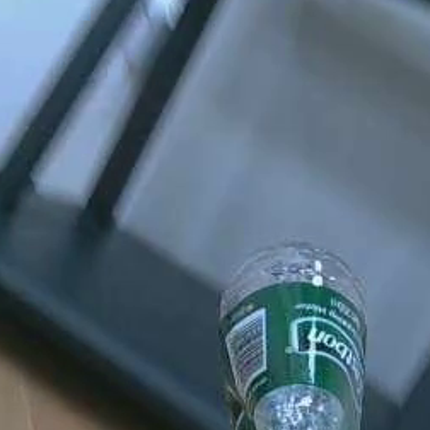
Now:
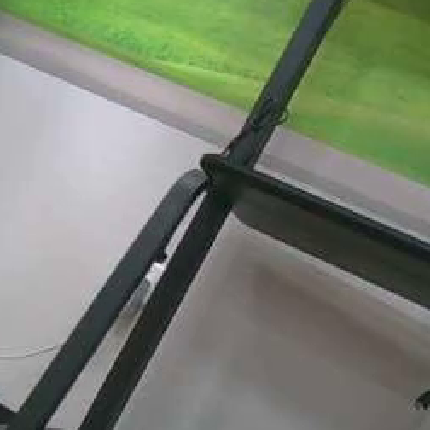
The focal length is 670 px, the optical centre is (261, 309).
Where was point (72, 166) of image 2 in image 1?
out of view
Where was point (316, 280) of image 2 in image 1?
[373, 18]
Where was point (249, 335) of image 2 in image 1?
[288, 89]
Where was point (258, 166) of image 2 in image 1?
out of view
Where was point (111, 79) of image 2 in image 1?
out of view
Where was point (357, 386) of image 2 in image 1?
[416, 152]
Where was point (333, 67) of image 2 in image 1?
out of view
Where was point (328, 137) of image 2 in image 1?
out of view
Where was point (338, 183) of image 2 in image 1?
out of view
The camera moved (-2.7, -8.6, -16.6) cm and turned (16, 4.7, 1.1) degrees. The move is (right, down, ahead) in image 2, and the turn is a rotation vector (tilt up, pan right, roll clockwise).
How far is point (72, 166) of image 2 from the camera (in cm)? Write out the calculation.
Match in image 1: out of view, so can't triangulate
Depth: about 133.1 cm
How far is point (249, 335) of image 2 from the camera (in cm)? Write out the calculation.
Match in image 1: (288, 89)
Lens distortion: small
With the camera's turn undone = (288, 89) rotated by (-16, -4.7, -1.1) degrees = (230, 284)
Disparity in y = 284 - 335 = -51 px
Pixels from centre = 284 - 309 = -25 px
Depth = (focal length * move down - pixels from centre * move ahead) / disparity = (670 * (-8.6) - (-25) * (-16.6)) / (-51) = (-5762 - 415) / (-51) = -6177 / (-51) = 121.1 cm
